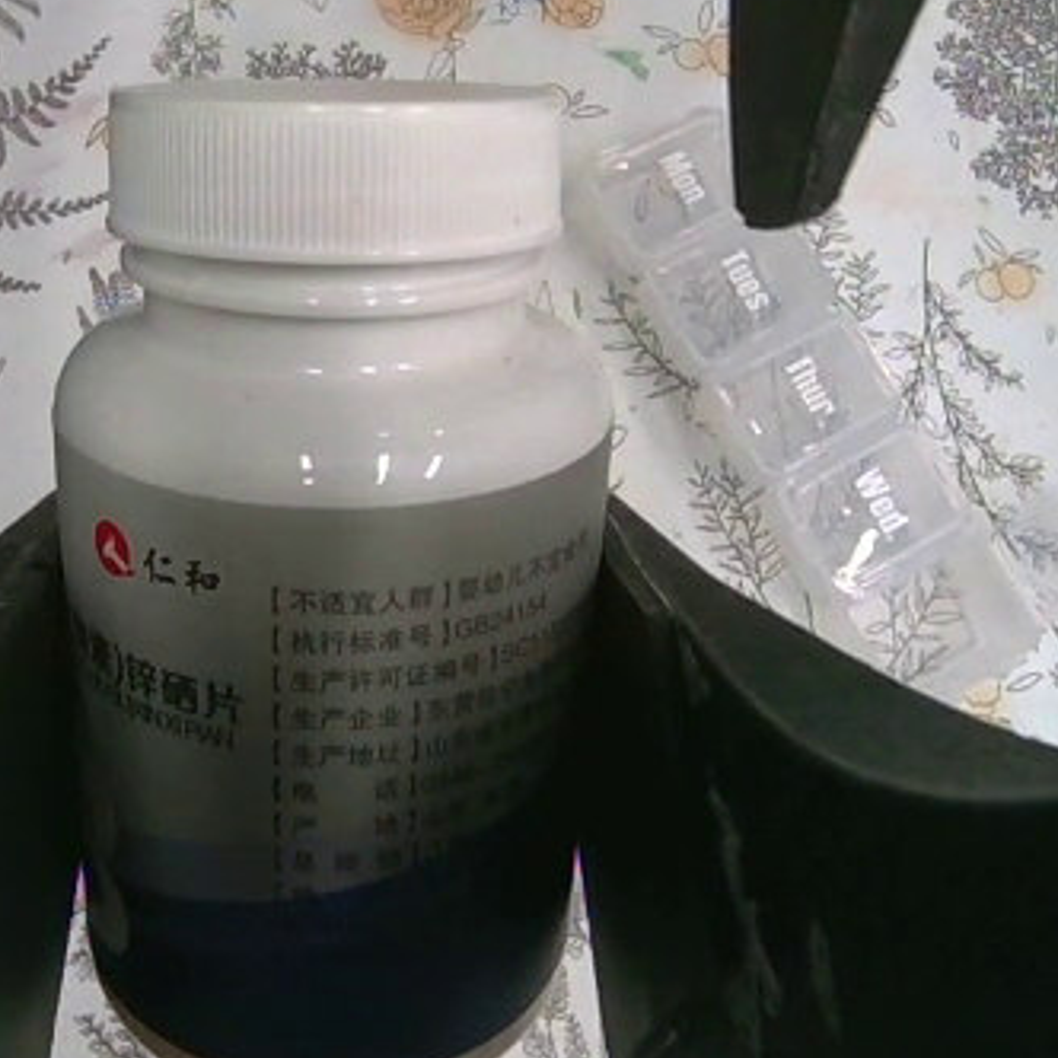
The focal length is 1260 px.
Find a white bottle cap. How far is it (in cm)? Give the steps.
Position in the image: (231, 170)
Edge pixels: (113, 172), (559, 172)
Size in pixels = 559 − 113 = 446 px
Real size ≈ 3.6 cm
Depth = focal length × real size / size in pixels = 1260 × 3.6 / 446 = 10.2 cm
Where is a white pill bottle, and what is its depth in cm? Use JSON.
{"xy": [336, 444], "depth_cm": 9.4}
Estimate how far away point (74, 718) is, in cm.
11.8
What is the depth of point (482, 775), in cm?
10.3
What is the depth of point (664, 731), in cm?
9.7
